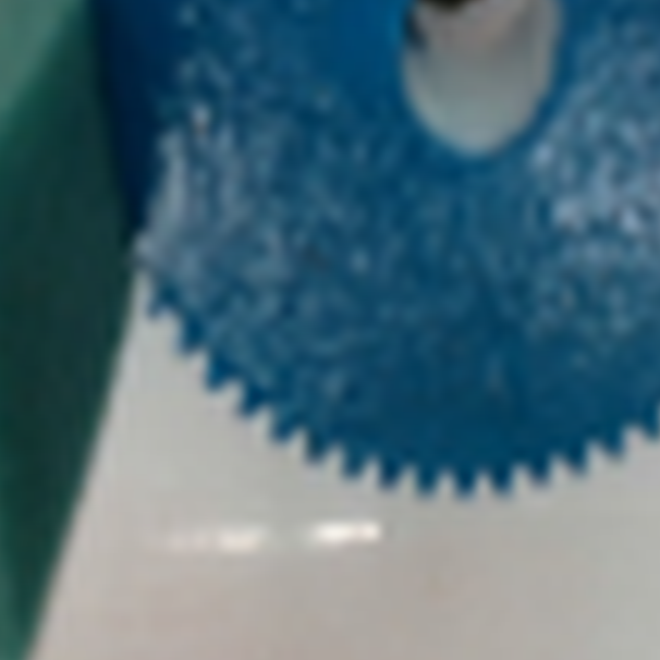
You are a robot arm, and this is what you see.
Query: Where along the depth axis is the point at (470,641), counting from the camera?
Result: Close to 14 in.
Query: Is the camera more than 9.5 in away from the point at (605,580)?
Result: Yes
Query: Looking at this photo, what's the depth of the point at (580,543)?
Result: It's about 14 in away.
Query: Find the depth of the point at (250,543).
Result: Roughly 14 in from the viewpoint.
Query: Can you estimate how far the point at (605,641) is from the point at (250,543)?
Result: Best guess: 6 in.
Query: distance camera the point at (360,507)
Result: Roughly 14 in from the viewpoint.
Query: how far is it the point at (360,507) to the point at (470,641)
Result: Just about 3 in.
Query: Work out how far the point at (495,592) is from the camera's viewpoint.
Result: 14 in from the camera.
